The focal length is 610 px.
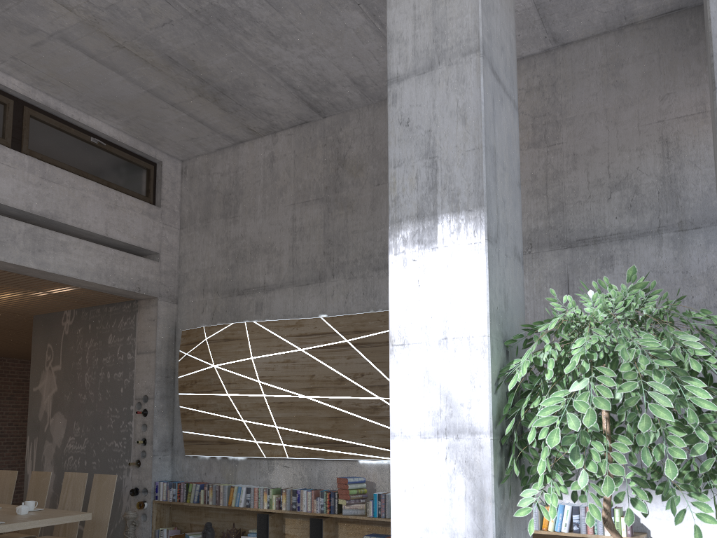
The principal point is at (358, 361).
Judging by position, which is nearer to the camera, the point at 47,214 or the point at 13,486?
the point at 47,214

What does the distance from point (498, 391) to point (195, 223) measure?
6.40 metres

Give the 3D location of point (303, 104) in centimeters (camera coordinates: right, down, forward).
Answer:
(-59, -278, 663)

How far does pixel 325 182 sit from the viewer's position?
6839 millimetres

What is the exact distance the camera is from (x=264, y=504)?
649 centimetres

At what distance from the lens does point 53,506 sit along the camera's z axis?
8182mm

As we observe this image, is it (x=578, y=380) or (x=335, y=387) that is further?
(x=335, y=387)

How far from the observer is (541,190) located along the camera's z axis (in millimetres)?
5614

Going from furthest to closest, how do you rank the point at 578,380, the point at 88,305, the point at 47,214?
the point at 88,305 > the point at 47,214 > the point at 578,380

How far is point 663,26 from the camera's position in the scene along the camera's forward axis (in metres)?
5.22

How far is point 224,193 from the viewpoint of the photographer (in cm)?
760

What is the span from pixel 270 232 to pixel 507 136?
4.91 m

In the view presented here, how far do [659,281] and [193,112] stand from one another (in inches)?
201

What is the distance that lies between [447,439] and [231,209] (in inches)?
236

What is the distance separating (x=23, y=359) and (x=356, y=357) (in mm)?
10963

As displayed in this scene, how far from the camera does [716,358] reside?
2007mm

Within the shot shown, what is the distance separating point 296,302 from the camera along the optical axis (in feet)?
22.6

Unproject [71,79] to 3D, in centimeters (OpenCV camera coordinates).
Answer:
(-287, -282, 615)

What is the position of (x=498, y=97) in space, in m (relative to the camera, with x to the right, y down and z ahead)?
(0.56, -1.06, 2.48)

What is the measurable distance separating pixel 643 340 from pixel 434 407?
0.75 metres

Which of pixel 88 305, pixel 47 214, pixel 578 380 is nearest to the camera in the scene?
pixel 578 380

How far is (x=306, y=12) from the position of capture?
204 inches

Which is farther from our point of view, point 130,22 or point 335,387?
point 335,387
